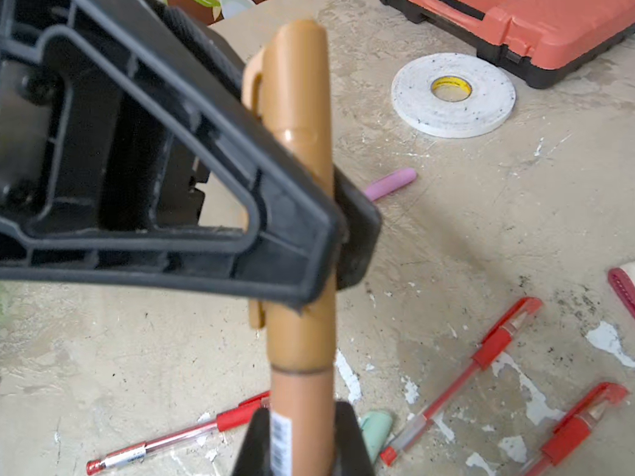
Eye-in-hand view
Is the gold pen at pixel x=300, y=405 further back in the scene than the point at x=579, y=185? no
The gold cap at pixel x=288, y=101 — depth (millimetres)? Looking through the camera, the gold cap at pixel x=288, y=101 is about 69 mm away.
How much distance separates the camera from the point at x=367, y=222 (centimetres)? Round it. The depth of the point at x=367, y=222 is 8 cm.
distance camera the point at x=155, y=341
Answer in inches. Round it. The point at x=155, y=341 sits 12 in from the camera.
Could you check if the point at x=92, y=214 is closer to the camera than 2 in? no
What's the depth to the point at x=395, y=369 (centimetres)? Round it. The point at x=395, y=369 lies at roughly 29 cm from the camera.
